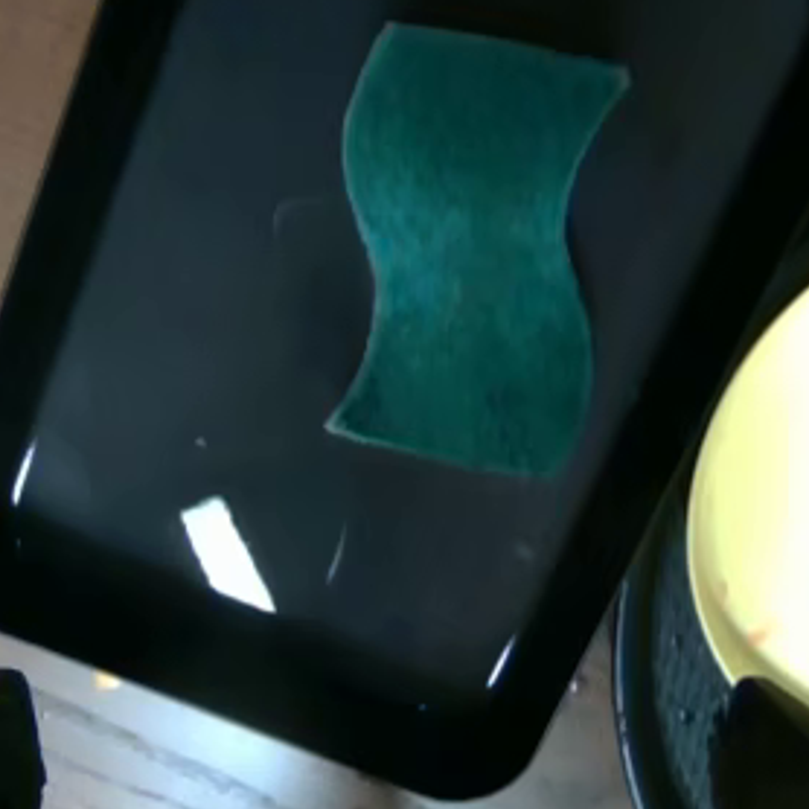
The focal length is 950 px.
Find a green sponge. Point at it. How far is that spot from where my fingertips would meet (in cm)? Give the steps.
Where the fingertips would meet: at (366, 725), depth ≈ 9.5 cm
Green sponge: at (475, 114), depth ≈ 24.9 cm
Ahead = object depth - fingertip depth = 24.9 - 9.5 = 15.4 cm
Right of the fingertips ≈ 2.7 cm
Down from the fingertips ≈ -10.7 cm
Straight-line distance = √(ahead² + right² + down²) = √(15.4² + 2.7² + (-10.7)²) = 18.9 cm
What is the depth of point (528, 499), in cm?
30.1
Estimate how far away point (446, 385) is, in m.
0.265
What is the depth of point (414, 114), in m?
0.250
